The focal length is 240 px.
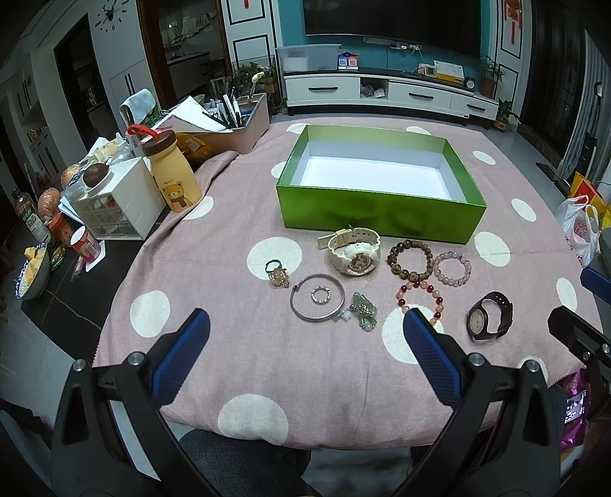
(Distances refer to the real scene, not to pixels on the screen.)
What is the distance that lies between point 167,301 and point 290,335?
171mm

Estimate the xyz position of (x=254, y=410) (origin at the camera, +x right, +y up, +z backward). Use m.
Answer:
(-0.049, -0.164, -0.182)

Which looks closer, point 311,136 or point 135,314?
point 135,314

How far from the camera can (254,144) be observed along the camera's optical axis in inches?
20.48

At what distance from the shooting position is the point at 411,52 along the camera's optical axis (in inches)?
57.01

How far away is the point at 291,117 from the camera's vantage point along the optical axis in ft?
5.857

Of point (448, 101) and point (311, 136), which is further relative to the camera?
point (448, 101)

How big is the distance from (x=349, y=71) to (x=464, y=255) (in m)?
1.839

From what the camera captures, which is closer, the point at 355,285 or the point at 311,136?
the point at 355,285

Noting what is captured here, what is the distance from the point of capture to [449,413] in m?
0.155

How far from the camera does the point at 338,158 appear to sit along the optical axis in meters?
0.447

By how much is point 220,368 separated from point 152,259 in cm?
20.8

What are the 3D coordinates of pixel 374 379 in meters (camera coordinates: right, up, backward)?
(0.067, -0.135, -0.195)

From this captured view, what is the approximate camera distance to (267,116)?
0.570 metres

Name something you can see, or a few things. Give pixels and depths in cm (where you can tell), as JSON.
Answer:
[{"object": "white drawer box", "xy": [115, 203], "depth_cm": 28.2}, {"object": "cream watch", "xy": [355, 250], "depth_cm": 25.0}, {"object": "brown bead bracelet", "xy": [409, 258]}, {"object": "dark watch", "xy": [491, 315]}, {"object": "silver bangle", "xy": [317, 302]}, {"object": "empty green box", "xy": [382, 214], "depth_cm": 28.3}]

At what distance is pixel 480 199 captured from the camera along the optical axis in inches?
9.68

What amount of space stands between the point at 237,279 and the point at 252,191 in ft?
0.590

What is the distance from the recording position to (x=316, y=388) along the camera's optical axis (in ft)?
0.641
